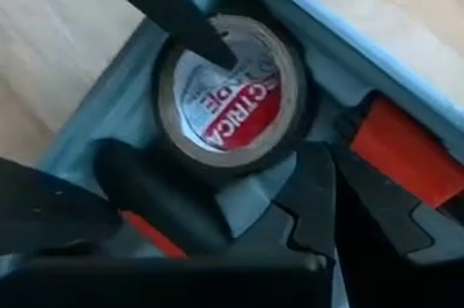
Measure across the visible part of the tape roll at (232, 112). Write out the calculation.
True size ≈ 4.3 cm
Edge pixels: (157, 118), (304, 71)
Size in pixels = √((304 − 157)² + (118 − 71)²) = 154 px
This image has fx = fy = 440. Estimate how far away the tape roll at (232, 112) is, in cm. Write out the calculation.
Depth = focal length × true size ÷ size in pixels = 440 × 4.3 ÷ 154 = 12.3 cm
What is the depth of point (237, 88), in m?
0.12
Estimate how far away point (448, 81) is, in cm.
12.1
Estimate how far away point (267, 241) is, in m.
0.06
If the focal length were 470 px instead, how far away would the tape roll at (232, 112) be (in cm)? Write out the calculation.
Depth = focal length × true size ÷ size in pixels = 470 × 4.3 ÷ 154 = 13.1 cm
